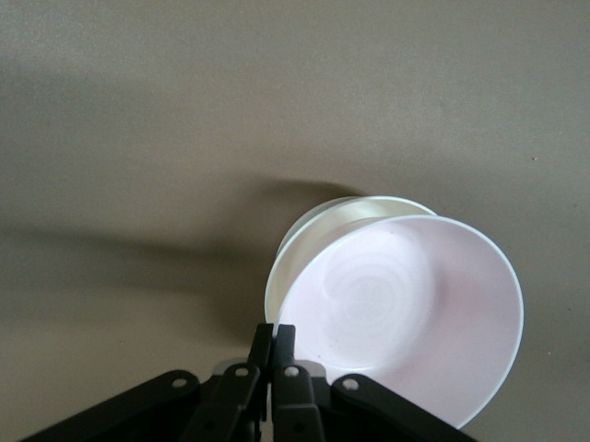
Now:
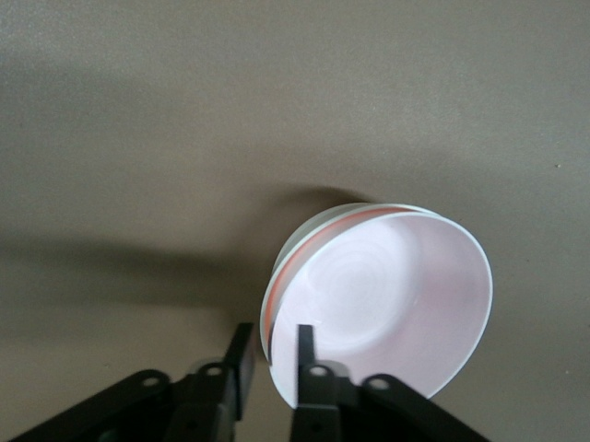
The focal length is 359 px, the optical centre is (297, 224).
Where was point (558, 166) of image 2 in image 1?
[534, 158]
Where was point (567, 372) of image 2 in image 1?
[549, 353]
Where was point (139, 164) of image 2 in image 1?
[151, 158]
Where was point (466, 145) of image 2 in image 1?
[448, 139]
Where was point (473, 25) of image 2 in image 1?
[452, 30]
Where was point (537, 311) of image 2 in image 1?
hidden
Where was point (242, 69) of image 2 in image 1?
[243, 72]
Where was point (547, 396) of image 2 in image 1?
[530, 376]
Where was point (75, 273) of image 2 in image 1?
[93, 256]
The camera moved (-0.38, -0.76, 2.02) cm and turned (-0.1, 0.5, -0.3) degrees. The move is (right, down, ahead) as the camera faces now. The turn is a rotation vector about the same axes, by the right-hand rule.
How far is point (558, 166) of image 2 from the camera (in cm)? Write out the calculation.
Match in image 1: (534, 158)
Lens distortion: small
Corrected for the turn = (534, 158) rotated by (0.1, -0.5, 0.3) degrees = (530, 159)
Shift in x = 530 - 558 = -28 px
Pixels from centre = 530 - 297 = 233 px
Depth = (focal length · move right - pixels from centre · move ahead) / shift = (359 · (-0.38) - 233 · 2.02) / (-28) = (-136.42 - 470.66) / (-28) = -607.08 / (-28) = 21.7 cm
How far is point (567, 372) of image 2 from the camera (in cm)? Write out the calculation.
Match in image 1: (549, 353)
Lens distortion: small
Corrected for the turn = (549, 353) rotated by (0.1, -0.5, 0.3) degrees = (544, 353)
Shift in x = 544 - 567 = -23 px
Pixels from centre = 544 - 297 = 247 px
Depth = (focal length · move right - pixels from centre · move ahead) / shift = (359 · (-0.38) - 247 · 2.02) / (-23) = (-136.42 - 498.94) / (-23) = -635.36 / (-23) = 27.6 cm
